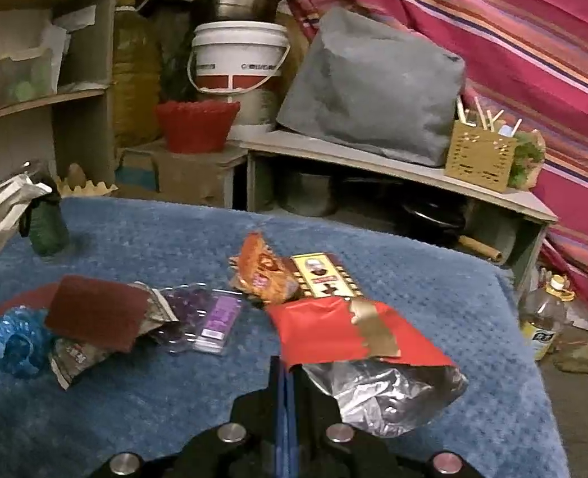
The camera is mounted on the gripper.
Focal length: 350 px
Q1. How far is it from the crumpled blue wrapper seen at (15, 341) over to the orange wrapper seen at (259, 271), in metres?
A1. 0.220 m

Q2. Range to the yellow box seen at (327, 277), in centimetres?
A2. 34.3 cm

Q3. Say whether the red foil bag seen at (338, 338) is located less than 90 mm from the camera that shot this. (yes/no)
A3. No

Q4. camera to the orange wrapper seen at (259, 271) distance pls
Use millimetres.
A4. 296 mm

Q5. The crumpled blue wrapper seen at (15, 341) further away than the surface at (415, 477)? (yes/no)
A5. Yes

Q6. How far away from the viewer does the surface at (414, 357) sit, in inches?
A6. 4.6 in

